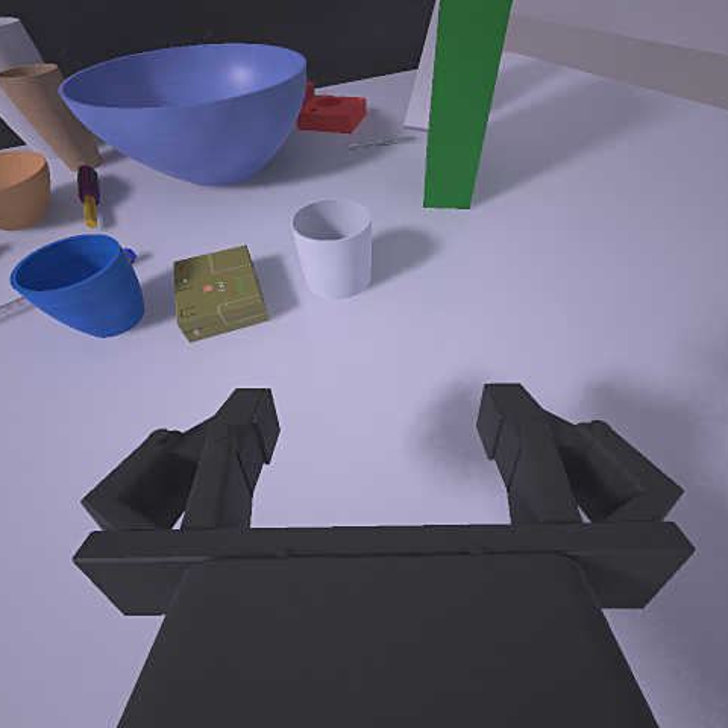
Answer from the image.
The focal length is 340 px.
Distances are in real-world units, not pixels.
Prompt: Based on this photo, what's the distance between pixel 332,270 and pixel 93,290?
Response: 5.5 inches

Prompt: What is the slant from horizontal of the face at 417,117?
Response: 49 degrees

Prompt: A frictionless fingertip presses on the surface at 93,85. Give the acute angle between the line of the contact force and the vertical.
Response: 78 degrees

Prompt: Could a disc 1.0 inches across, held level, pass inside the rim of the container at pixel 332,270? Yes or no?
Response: yes

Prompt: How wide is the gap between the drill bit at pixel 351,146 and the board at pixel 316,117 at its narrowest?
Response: 1.8 inches

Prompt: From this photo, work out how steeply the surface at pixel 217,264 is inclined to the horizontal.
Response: 0 degrees

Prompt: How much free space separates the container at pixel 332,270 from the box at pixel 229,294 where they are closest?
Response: 1.3 inches

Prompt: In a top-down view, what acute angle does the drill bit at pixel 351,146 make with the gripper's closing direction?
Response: 14 degrees

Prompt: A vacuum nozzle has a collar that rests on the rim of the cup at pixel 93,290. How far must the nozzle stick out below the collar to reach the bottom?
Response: 1.7 inches

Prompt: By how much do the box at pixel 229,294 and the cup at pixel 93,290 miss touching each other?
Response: 0.8 inches

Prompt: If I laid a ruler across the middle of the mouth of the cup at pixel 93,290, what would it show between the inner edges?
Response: 2.1 inches

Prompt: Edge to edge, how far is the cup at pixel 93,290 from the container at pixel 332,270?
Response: 4.2 inches

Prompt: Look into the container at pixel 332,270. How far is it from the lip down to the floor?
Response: 1.6 inches

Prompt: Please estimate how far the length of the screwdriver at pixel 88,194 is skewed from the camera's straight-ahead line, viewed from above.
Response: 24 degrees

